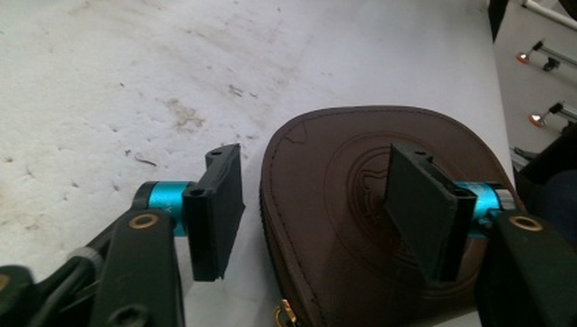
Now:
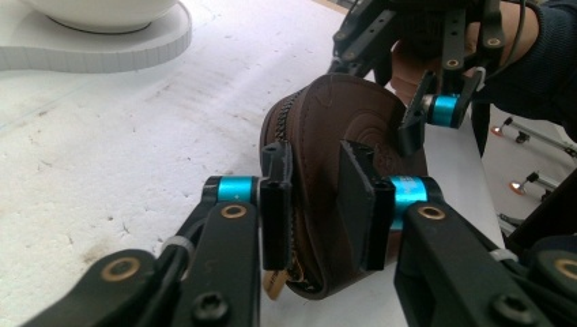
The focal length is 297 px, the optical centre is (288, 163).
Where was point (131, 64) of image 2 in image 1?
out of view
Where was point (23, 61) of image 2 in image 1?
out of view
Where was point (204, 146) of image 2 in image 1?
[144, 69]
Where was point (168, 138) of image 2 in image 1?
[96, 60]
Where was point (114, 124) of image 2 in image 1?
[24, 43]
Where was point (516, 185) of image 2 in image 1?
[536, 117]
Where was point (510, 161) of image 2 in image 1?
[534, 91]
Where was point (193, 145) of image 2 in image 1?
[129, 67]
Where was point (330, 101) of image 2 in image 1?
moved
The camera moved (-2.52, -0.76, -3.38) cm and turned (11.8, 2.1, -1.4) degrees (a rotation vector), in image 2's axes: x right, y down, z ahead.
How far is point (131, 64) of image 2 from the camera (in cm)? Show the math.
In image 1: out of view, so can't triangulate
Estimated depth ≈ 21.6 cm
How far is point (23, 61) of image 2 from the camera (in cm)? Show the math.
In image 1: out of view, so can't triangulate
Estimated depth ≈ 18.8 cm
